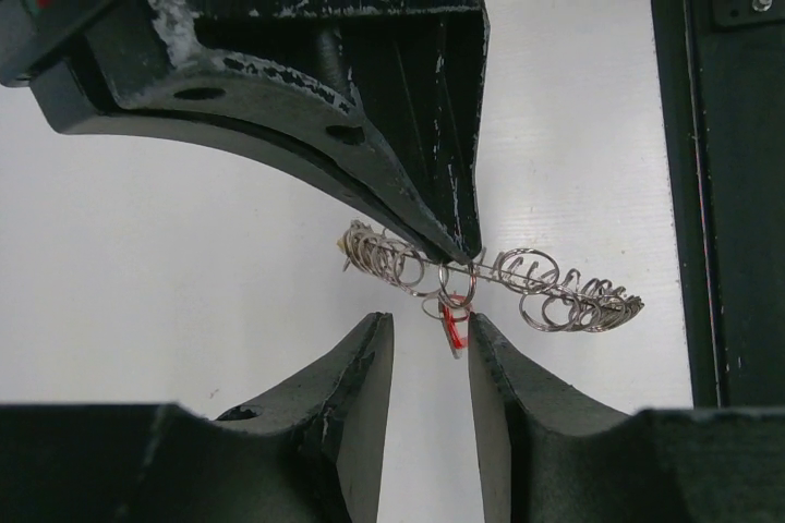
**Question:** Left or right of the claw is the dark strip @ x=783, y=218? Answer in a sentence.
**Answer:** Measured against the claw, the dark strip @ x=783, y=218 lies right.

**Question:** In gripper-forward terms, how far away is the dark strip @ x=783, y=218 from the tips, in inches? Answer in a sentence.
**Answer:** In the pointing direction, the distance still to close between the jaws and the dark strip @ x=783, y=218 is 7.0 inches.

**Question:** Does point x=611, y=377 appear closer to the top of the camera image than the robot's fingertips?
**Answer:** No.

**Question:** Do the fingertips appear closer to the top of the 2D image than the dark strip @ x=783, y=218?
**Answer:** No.

